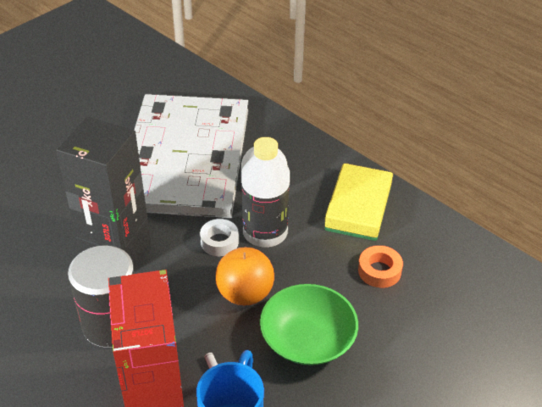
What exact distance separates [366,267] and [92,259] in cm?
35.1

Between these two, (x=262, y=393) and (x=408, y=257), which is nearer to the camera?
(x=262, y=393)

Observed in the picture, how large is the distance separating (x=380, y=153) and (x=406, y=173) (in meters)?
0.108

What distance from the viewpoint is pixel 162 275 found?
2.845 feet

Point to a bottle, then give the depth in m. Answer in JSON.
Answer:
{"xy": [265, 195], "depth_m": 1.054}

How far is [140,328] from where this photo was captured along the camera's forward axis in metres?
0.819

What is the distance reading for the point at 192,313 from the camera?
3.424 feet

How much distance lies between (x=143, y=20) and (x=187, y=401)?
2.237 metres

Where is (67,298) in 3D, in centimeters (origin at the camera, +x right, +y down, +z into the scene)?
(-26.1, 12.1, 105.9)

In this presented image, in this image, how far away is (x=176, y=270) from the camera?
1093 mm

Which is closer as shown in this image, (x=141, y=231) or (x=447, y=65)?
(x=141, y=231)

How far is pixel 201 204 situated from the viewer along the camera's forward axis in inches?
45.41

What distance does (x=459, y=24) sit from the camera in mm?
2980

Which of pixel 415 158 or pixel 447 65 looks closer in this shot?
pixel 415 158

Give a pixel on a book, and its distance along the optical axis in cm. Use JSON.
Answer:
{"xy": [190, 153], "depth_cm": 122.8}

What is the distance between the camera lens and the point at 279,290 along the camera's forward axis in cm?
107.1

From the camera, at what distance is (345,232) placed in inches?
44.79

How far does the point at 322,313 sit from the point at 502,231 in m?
1.349

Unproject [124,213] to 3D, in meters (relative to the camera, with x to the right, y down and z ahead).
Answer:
(-0.182, 0.012, 1.025)
